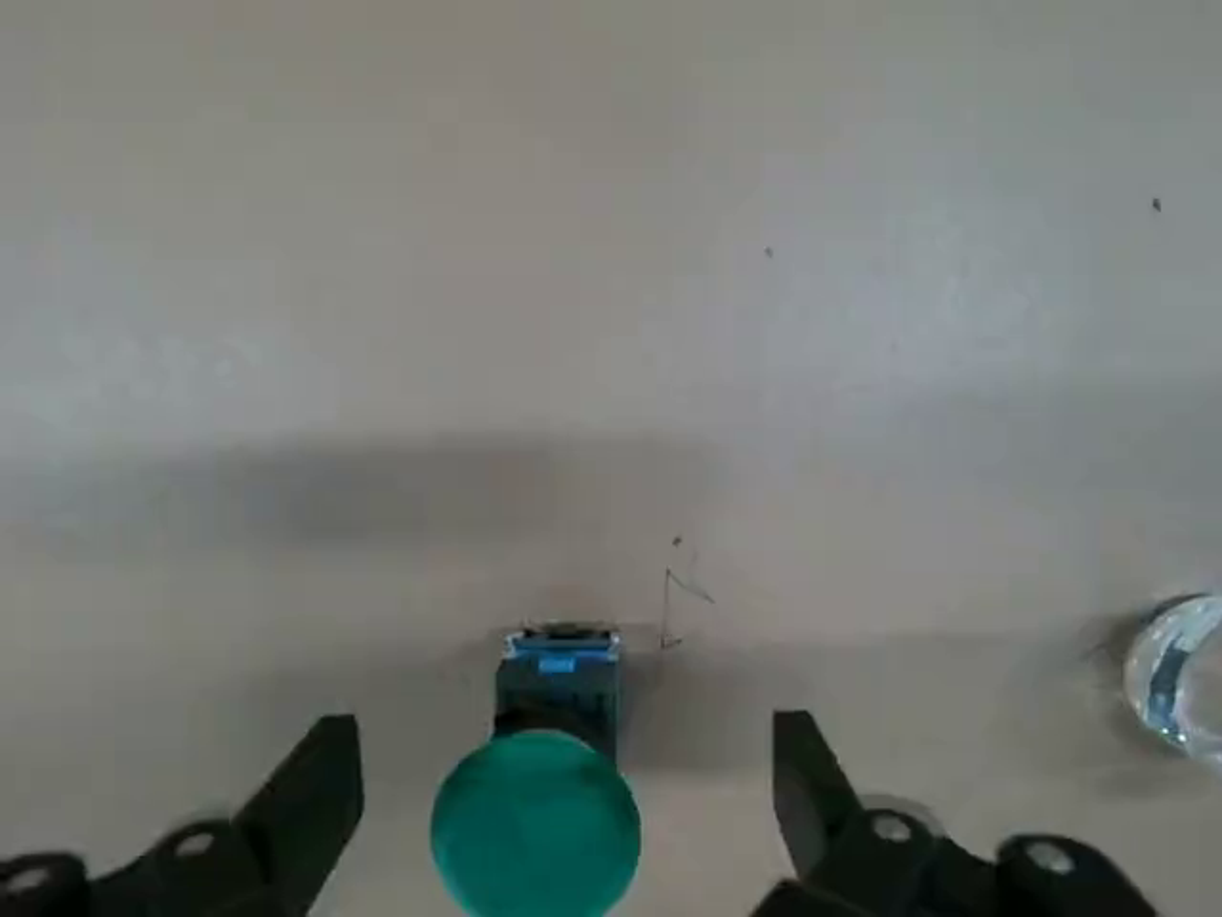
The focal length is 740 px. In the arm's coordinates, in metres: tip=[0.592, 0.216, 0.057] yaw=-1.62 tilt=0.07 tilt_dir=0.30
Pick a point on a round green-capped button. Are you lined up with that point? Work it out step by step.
Round green-capped button: at (539, 822)
Where the gripper would land: (572, 720)
Error right in the image ≈ -0.004 m
Error up in the image ≈ -0.006 m
Image right, in the arm's axes = (cos(yaw), sin(yaw)) = (cos(-1.62), sin(-1.62)) = (-0.049, -0.999)
Image up, in the arm's axes = (-sin(yaw), cos(yaw)) = (0.999, -0.049)
Move = error right × image right + error up × image up = -0.004 × (-0.049, -0.999) + (-0.006) × (0.999, -0.049) = (-0.006, 0.004) m
Target = tip + move = (0.592, 0.216) + (-0.006, 0.004) = (0.586, 0.220) m
Distance to move = √((-0.006)² + 0.004²) = 0.007 m
Lined up (within 0.02 m)? 0.007 < 0.02, so yes
